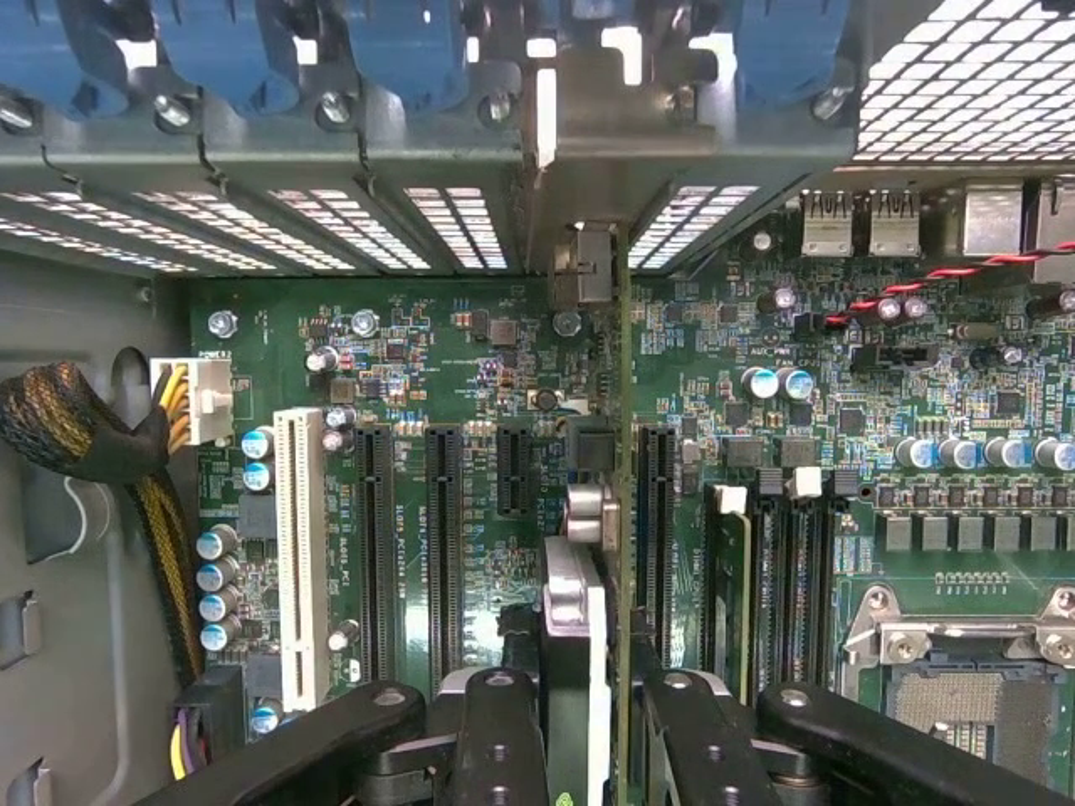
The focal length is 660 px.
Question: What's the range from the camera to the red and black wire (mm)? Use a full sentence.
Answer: The depth of the red and black wire is 173 millimetres.

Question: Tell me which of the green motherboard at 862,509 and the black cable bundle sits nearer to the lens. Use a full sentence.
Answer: Between the green motherboard at 862,509 and the black cable bundle, the one more in the foreground is the black cable bundle.

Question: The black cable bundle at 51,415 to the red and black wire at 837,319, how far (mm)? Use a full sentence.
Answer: distance from the black cable bundle at 51,415 to the red and black wire at 837,319 is roughly 181 millimetres

